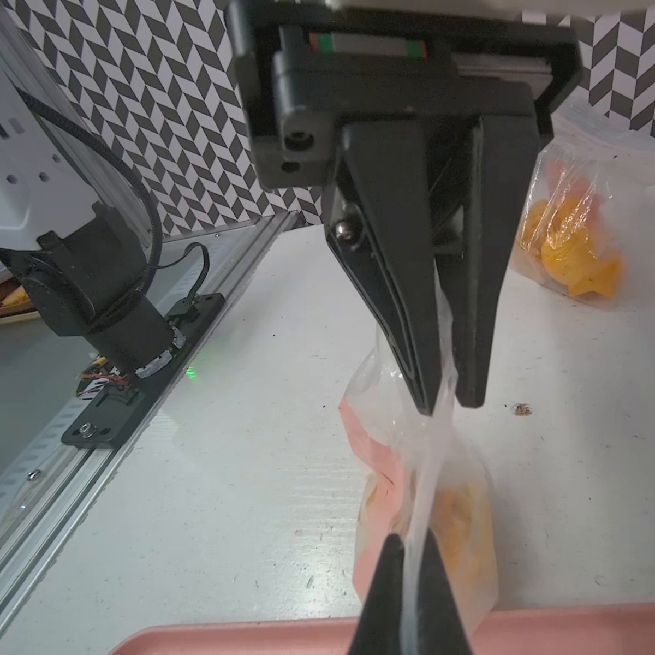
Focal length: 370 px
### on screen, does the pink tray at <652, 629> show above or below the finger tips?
Below

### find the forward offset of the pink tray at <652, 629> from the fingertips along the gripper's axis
2.6 cm

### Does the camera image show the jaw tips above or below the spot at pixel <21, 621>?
Above

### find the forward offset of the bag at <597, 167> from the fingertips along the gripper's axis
24.3 cm

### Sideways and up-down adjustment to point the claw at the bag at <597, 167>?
15.7 cm to the right, 7.3 cm up

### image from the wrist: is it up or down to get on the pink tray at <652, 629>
Down

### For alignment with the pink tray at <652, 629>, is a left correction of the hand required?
No

